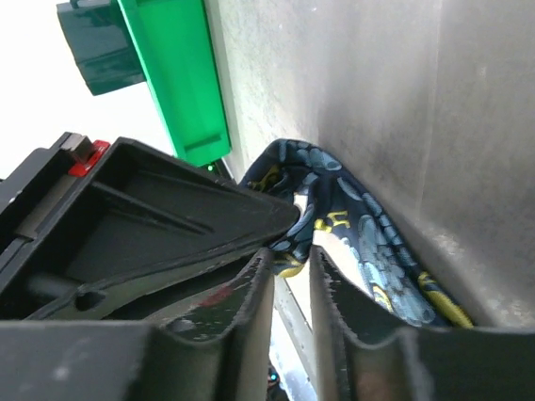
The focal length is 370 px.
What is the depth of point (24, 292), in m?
0.118
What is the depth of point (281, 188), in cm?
16.9
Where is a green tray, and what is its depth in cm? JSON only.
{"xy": [162, 4], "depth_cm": 27.8}
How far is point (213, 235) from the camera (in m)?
0.139
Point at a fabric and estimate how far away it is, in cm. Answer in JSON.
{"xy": [292, 167], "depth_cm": 17.1}
